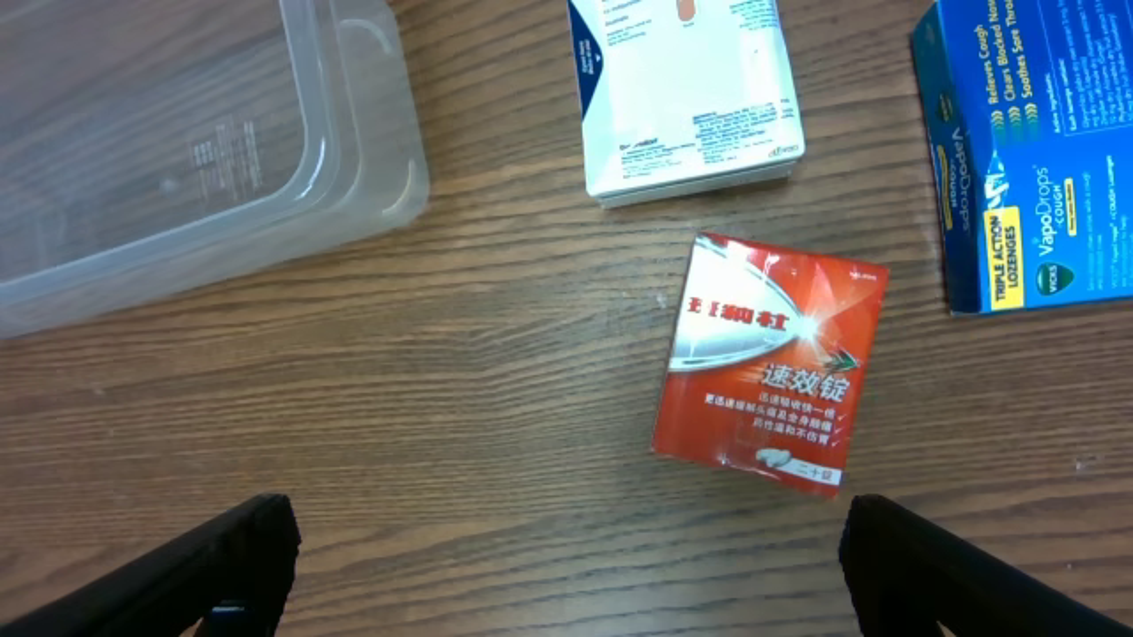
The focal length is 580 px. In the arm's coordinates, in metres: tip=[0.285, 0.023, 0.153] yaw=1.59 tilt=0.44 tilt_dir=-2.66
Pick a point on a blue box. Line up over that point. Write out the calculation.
Blue box: pixel (1038, 151)
Where the gripper would land: (640, 383)
Gap right in the picture ≈ 0.134 m
Gap up in the picture ≈ 0.086 m
Picture right, in the arm's axes = (cos(yaw), sin(yaw)) = (cos(1.59), sin(1.59)) = (-0.019, 1.000)
Picture up, in the arm's axes = (-sin(yaw), cos(yaw)) = (-1.000, -0.019)
Move = gap right · picture right + gap up · picture up = 0.134 · (-0.019, 1.000) + 0.086 · (-1.000, -0.019) = (-0.089, 0.132) m
Goal = tip + move = (0.285, 0.023) + (-0.089, 0.132) = (0.196, 0.155) m
Length of the move = √((-0.089)² + 0.132²) = 0.159 m
Lined up before the move (within 0.02 m)? 0.159 ≥ 0.02, so no
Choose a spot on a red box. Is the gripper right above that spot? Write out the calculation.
Red box: pixel (763, 361)
Where the gripper would land: (640, 383)
Gap right in the picture ≈ 0.047 m
Gap up in the picture ≈ 0.014 m
Picture right, in the arm's axes = (cos(yaw), sin(yaw)) = (cos(1.59), sin(1.59)) = (-0.019, 1.000)
Picture up, in the arm's axes = (-sin(yaw), cos(yaw)) = (-1.000, -0.019)
Move = gap right · picture right + gap up · picture up = 0.047 · (-0.019, 1.000) + 0.014 · (-1.000, -0.019) = (-0.015, 0.047) m
Goal = tip + move = (0.285, 0.023) + (-0.015, 0.047) = (0.270, 0.070) m
Length of the move = √((-0.015)² + 0.047²) = 0.049 m
Lined up (within 0.02 m)? 0.049 ≥ 0.02, so no
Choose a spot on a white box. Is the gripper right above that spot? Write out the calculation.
White box: pixel (687, 89)
Where the gripper would land: (640, 383)
Gap right in the picture ≈ 0.019 m
Gap up in the picture ≈ 0.115 m
Picture right, in the arm's axes = (cos(yaw), sin(yaw)) = (cos(1.59), sin(1.59)) = (-0.019, 1.000)
Picture up, in the arm's axes = (-sin(yaw), cos(yaw)) = (-1.000, -0.019)
Move = gap right · picture right + gap up · picture up = 0.019 · (-0.019, 1.000) + 0.115 · (-1.000, -0.019) = (-0.115, 0.017) m
Goal = tip + move = (0.285, 0.023) + (-0.115, 0.017) = (0.170, 0.040) m
Length of the move = √((-0.115)² + 0.017²) = 0.116 m
Lined up (within 0.02 m)? 0.116 ≥ 0.02, so no
